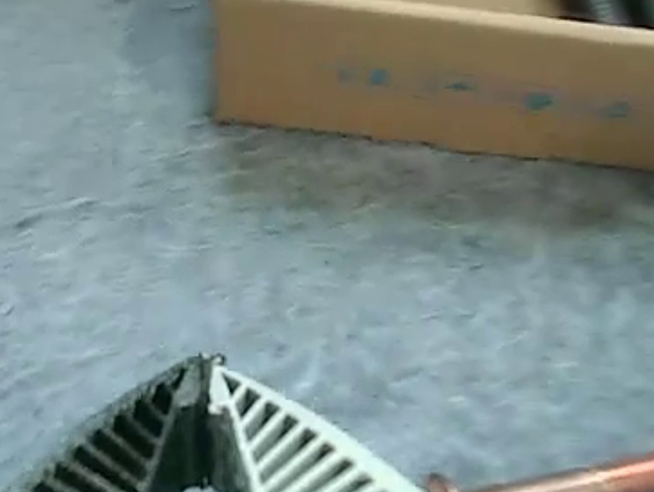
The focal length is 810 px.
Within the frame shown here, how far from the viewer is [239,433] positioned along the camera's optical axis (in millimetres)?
107

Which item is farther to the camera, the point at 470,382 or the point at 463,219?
the point at 463,219

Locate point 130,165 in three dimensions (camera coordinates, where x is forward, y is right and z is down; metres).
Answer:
(0.235, -0.057, -0.024)

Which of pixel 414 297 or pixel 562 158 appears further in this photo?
pixel 562 158

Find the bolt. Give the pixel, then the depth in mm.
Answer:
[573,489], 194 mm

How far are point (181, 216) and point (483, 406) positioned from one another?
96 millimetres

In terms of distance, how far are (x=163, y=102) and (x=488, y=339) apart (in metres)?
0.119

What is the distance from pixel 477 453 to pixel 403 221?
2.65 inches

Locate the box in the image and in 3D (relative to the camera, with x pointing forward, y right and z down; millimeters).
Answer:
[492,93], at (226, 44, -41)

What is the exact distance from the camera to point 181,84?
0.825ft

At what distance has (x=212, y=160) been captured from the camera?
0.239 metres

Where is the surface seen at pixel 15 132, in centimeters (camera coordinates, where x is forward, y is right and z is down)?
(23.6, -9.3, -3.4)

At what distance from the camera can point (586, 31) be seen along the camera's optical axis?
208mm

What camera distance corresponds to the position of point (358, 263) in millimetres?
227

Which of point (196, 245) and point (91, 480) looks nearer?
point (91, 480)

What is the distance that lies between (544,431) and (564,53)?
3.72 inches

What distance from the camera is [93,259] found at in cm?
21.8

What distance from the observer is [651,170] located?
0.252 meters

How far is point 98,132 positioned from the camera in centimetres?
23.9
